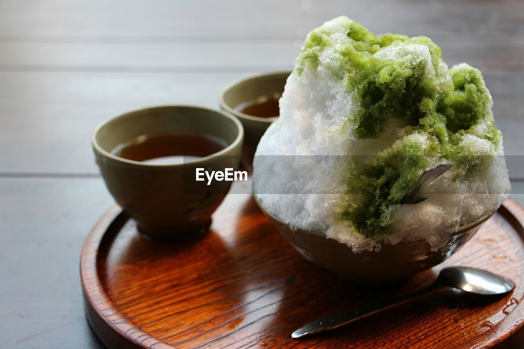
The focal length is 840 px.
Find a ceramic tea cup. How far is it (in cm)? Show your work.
Pixel: (172, 182)
Opposite edges: (102, 176), (238, 160)
Size in pixels = sqrt((238 - 102)^2 + (176 - 160)^2) = 137 px
Actual size ≈ 8.5 cm
Distance from the camera = focal length * actual size / size in pixels = 840 * 8.5 / 137 = 52.1 cm
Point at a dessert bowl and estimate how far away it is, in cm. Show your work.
Pixel: (371, 260)
Opposite edges: (278, 231), (455, 252)
Size in pixels = sqrt((455 - 278)^2 + (252 - 231)^2) = 178 px
Actual size ≈ 9.3 cm
Distance from the camera = focal length * actual size / size in pixels = 840 * 9.3 / 178 = 43.9 cm
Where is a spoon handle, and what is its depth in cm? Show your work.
Pixel: (357, 313)
Opposite edges: (291, 335), (438, 286)
Size in pixels = sqrt((438 - 291)^2 + (335 - 286)^2) = 155 px
Actual size ≈ 8.3 cm
Distance from the camera = focal length * actual size / size in pixels = 840 * 8.3 / 155 = 45.0 cm
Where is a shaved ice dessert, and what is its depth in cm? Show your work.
Pixel: (379, 140)
Opposite edges: (269, 128), (502, 157)
Size in pixels = sqrt((502 - 269)^2 + (157 - 128)^2) = 235 px
Actual size ≈ 12.0 cm
Distance from the camera = focal length * actual size / size in pixels = 840 * 12.0 / 235 = 42.9 cm
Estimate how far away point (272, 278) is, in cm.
49.3
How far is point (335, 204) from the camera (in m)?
0.427
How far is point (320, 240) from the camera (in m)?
0.433
